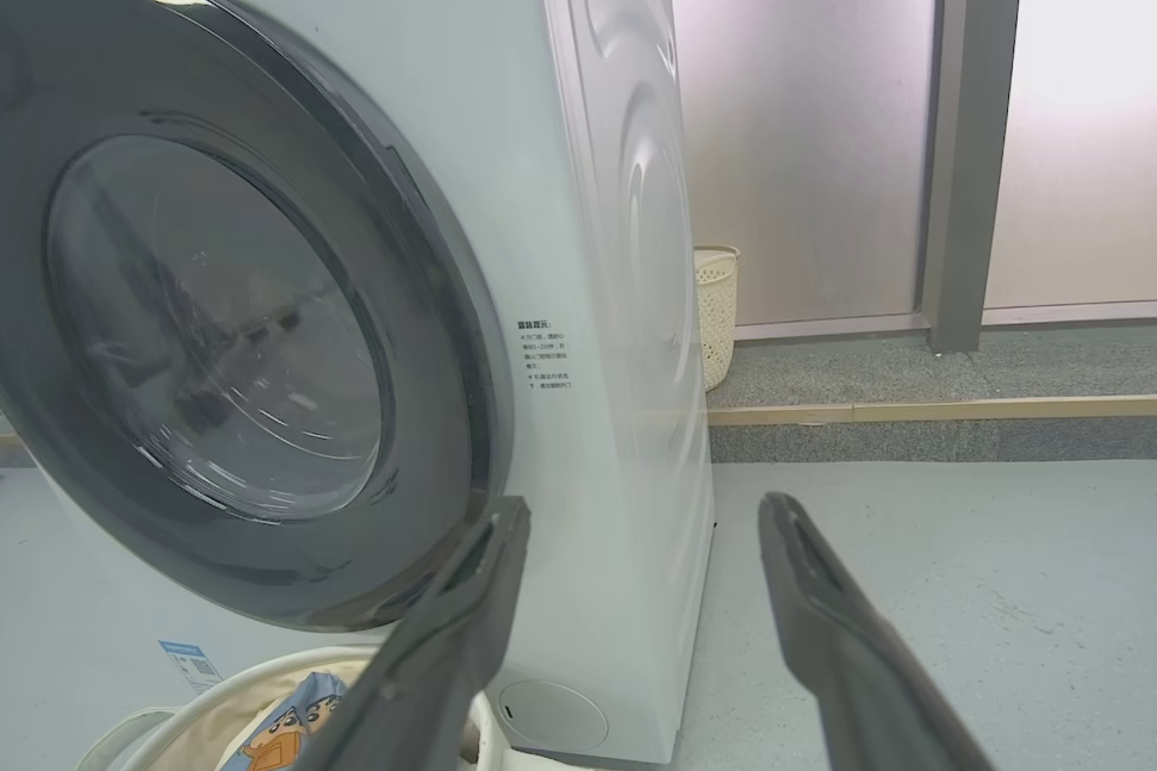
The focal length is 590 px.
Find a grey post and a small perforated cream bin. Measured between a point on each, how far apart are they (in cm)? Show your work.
Grey post: at (962, 178), depth ≈ 105.0 cm
Small perforated cream bin: at (716, 312), depth ≈ 106.6 cm
Gap across the image ≈ 50.9 cm
Depth gap = 106.6 − 105.0 = 1.6 cm
Distance = √(gap across the image² + depth gap²) = √(50.9² + 1.6²) = 50.9 cm
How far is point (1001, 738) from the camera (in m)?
0.597
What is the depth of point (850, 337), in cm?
132.0
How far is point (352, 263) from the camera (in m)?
0.353
